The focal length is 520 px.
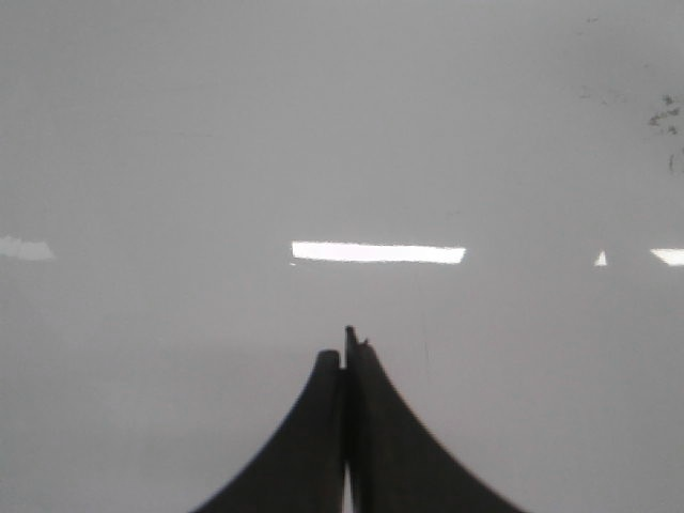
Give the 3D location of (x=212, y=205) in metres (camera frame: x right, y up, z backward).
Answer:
(-0.089, 0.027, -0.372)

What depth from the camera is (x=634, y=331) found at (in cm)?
36.6

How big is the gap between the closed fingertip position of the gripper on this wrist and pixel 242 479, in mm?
51

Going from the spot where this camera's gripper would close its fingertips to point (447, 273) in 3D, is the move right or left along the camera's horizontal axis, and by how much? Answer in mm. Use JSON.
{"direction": "right", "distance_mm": 73}

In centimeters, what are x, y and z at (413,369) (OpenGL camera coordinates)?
(5.1, -8.6, -36.2)

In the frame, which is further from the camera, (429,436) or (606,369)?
(606,369)

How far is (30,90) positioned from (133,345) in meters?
0.198

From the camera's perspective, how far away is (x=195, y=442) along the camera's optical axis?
35.9cm

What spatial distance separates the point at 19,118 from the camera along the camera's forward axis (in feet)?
1.241

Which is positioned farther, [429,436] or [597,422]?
[597,422]

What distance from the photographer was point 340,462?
8.2 cm

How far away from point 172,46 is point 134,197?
11.4cm

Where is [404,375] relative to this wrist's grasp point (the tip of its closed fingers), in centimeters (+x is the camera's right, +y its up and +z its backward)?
(4.2, -5.8, -24.5)

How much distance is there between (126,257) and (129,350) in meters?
0.064

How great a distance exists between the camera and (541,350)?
0.364 meters

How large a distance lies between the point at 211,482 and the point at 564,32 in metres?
0.407

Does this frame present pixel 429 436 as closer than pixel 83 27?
Yes

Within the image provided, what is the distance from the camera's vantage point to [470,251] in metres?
0.370

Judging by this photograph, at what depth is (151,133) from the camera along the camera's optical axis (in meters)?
0.378

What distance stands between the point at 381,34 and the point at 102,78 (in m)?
0.205

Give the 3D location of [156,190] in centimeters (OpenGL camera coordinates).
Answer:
(-12.8, 3.8, -37.3)

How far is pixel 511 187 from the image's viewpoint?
37.6 centimetres

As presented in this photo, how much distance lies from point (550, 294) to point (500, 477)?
128mm

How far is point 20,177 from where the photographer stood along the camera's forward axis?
0.374m

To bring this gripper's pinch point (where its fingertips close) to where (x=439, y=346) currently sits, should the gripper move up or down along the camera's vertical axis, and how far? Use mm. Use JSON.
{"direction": "down", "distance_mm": 39}
